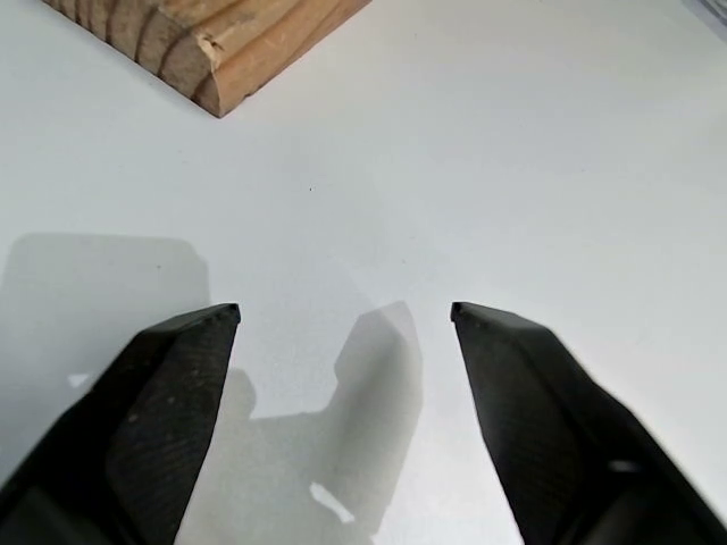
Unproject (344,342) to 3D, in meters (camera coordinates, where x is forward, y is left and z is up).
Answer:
(0.118, 0.005, -0.017)

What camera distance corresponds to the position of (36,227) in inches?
4.21

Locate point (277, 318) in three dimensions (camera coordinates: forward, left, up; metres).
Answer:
(0.115, 0.027, -0.009)

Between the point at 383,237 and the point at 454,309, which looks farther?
the point at 383,237

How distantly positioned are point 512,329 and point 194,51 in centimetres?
13.3

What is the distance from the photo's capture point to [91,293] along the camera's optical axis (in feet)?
0.342

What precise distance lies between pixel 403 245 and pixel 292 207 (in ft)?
0.150

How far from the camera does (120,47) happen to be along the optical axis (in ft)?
0.437

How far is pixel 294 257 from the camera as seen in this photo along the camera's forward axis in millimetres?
124

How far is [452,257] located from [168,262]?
0.104m

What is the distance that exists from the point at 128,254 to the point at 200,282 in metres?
0.024

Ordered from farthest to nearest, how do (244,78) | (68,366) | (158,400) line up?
1. (244,78)
2. (68,366)
3. (158,400)

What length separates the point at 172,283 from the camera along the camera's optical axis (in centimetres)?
11.1

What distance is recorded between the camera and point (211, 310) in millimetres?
88

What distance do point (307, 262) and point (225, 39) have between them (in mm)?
81

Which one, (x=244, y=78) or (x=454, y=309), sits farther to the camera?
(x=244, y=78)

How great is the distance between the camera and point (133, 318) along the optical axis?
0.105 metres

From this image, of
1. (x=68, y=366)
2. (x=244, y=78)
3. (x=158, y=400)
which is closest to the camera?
(x=158, y=400)

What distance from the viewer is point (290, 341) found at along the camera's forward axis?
0.113 m

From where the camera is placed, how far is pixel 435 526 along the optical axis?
0.103 m

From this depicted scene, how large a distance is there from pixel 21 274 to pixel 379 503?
126 mm

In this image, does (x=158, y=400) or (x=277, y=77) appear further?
(x=277, y=77)

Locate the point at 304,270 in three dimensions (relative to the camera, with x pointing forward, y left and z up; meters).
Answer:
(0.123, 0.019, 0.008)
